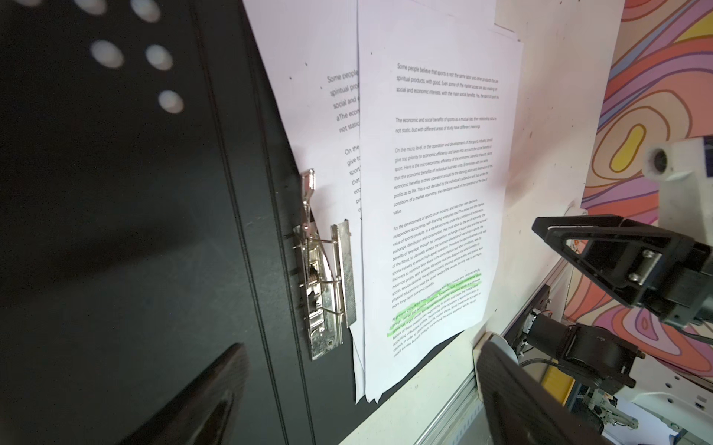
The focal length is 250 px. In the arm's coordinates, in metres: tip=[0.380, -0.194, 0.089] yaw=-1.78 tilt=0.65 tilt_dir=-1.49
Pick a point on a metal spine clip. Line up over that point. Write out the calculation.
Metal spine clip: at (319, 284)
Where the gripper would land: (282, 278)
Gap right in the picture ~ 0.025 m
Gap up in the picture ~ -0.012 m
Picture right, in the arm's axes = (cos(yaw), sin(yaw)) = (cos(-1.78), sin(-1.78)) = (-0.208, -0.978)
Picture up, in the arm's axes = (-sin(yaw), cos(yaw)) = (0.978, -0.208)
Move = gap right * picture right + gap up * picture up = 0.025 * (-0.208, -0.978) + (-0.012) * (0.978, -0.208) = (-0.017, -0.022) m
Target = tip + move = (0.380, -0.194) + (-0.017, -0.022) = (0.363, -0.216) m
Distance to move = sqrt((-0.017)**2 + (-0.022)**2) = 0.028 m
Lined up already (within 0.02 m)? 0.028 >= 0.02, so no
